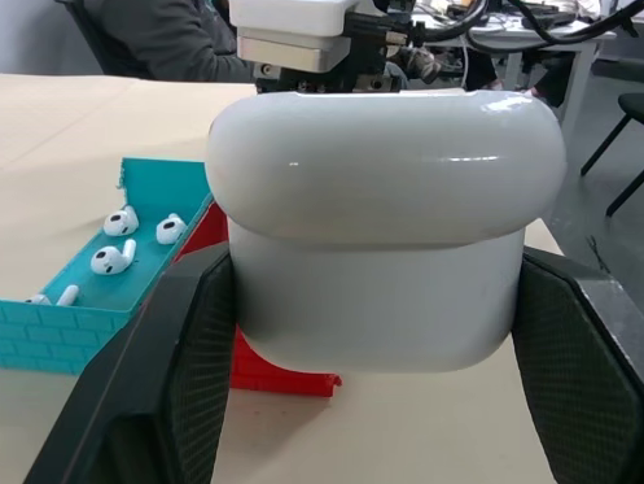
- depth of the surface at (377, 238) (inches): 3.0
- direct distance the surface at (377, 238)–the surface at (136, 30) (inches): 39.2
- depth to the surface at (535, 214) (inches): 3.0
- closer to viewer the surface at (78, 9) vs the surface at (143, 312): surface at (143, 312)
